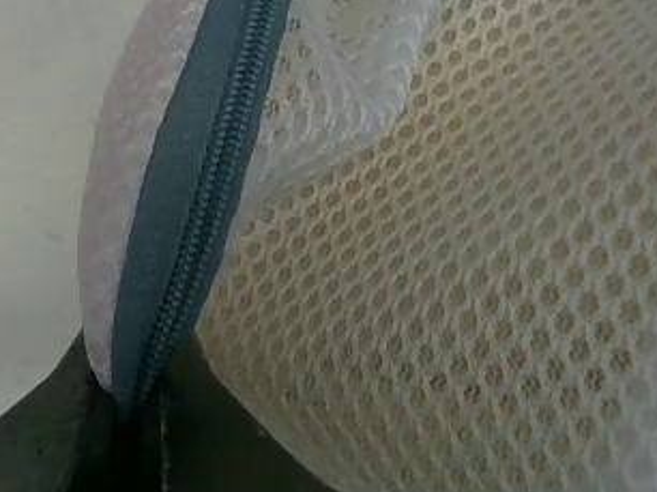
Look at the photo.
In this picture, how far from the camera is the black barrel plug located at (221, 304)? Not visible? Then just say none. none
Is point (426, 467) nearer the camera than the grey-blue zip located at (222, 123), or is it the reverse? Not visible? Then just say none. the grey-blue zip located at (222, 123)
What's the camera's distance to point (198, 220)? approx. 11.6 cm
